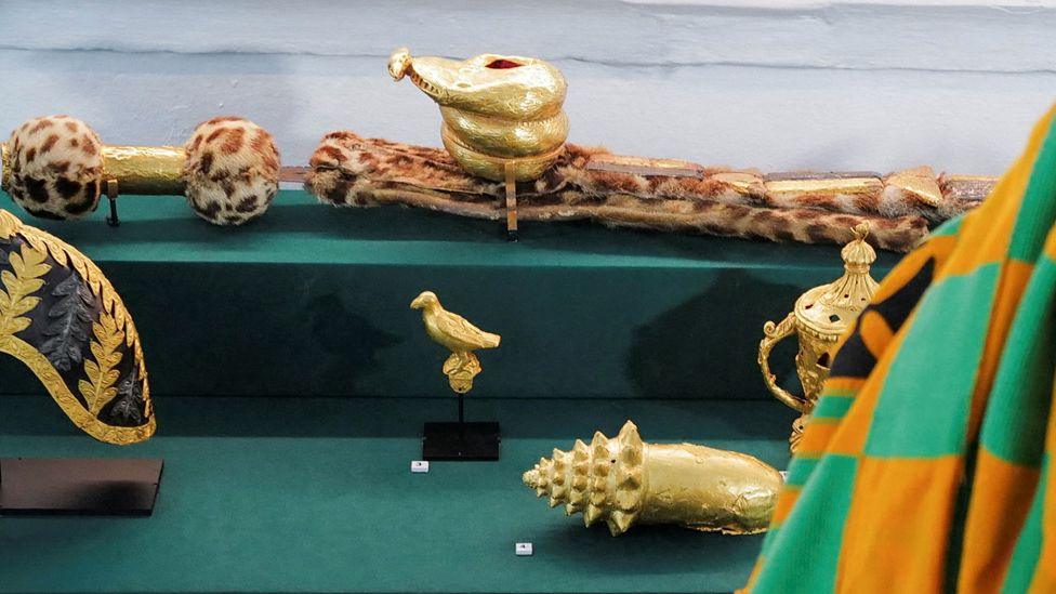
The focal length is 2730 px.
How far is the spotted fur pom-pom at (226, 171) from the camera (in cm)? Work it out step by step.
Opposite edges: (231, 115), (231, 226)
True size ~ 11.7 cm
Size in pixels = 226 - 115 = 111 px
Distance from the camera = focal length * true size / size in pixels = 2730 * 11.7 / 111 = 287.8 cm
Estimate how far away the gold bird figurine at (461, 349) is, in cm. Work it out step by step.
Opposite edges: (418, 294), (498, 347)
True size ~ 9.7 cm
Size in pixels = sqrt((498 - 418)**2 + (347 - 294)**2) = 96 px
Distance from the camera = focal length * true size / size in pixels = 2730 * 9.7 / 96 = 275.8 cm
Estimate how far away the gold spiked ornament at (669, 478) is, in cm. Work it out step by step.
Opposite edges: (540, 460), (768, 525)
True size ~ 23.1 cm
Size in pixels = sqrt((768 - 540)**2 + (525 - 460)**2) = 237 px
Distance from the camera = focal length * true size / size in pixels = 2730 * 23.1 / 237 = 266.1 cm
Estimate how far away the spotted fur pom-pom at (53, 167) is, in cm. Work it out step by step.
Opposite edges: (53, 115), (53, 219)
True size ~ 11.0 cm
Size in pixels = 219 - 115 = 104 px
Distance from the camera = focal length * true size / size in pixels = 2730 * 11.0 / 104 = 288.8 cm
